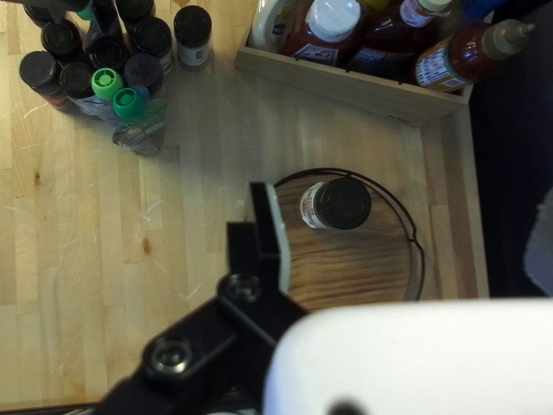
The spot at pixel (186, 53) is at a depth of 578 millimetres.
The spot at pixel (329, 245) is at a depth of 636 millimetres.
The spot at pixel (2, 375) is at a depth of 583 millimetres.
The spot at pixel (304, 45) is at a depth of 565 millimetres.
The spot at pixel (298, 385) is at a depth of 71 millimetres.
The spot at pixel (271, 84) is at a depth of 661 millimetres.
